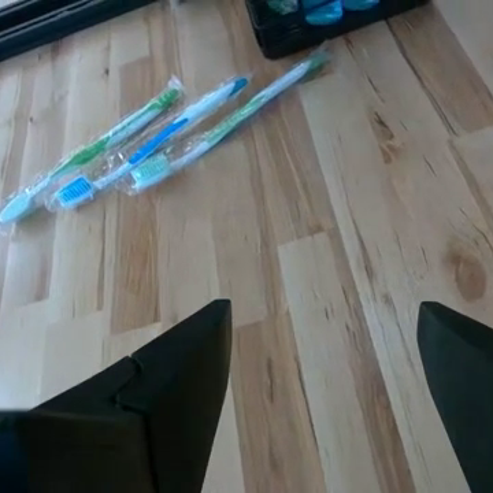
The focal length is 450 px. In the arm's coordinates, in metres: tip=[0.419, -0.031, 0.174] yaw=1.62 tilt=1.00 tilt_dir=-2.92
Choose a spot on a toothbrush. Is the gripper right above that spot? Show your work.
Toothbrush: at (81, 189)
Going straight down, the gripper lands at: (391, 454)
Offset right in the image ≈ -0.218 m
Offset up in the image ≈ 0.201 m
Image right, in the arm's axes = (cos(yaw), sin(yaw)) = (cos(1.62), sin(1.62)) = (-0.049, 0.999)
Image up, in the arm's axes = (-sin(yaw), cos(yaw)) = (-0.999, -0.049)
Move = offset right × image right + offset up × image up = -0.218 × (-0.049, 0.999) + 0.201 × (-0.999, -0.049) = (-0.190, -0.228) m
Goal = tip + move = (0.419, -0.031) + (-0.190, -0.228) = (0.229, -0.259) m
Length of the move = √((-0.190)² + (-0.228)²) = 0.297 m
Lined up (within 0.02 m)? 0.297 ≥ 0.02, so no
